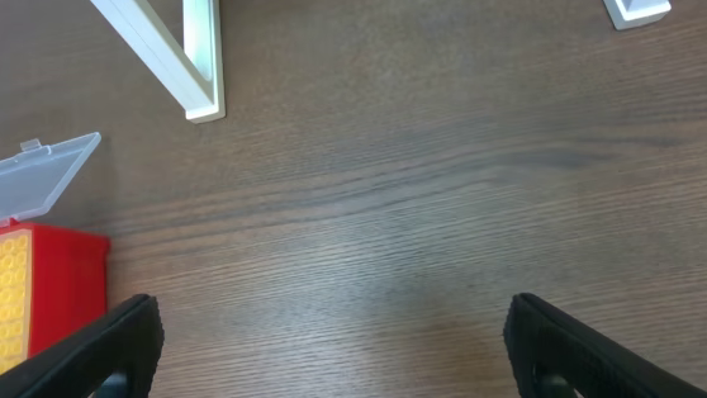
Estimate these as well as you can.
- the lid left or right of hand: left
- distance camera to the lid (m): 0.319
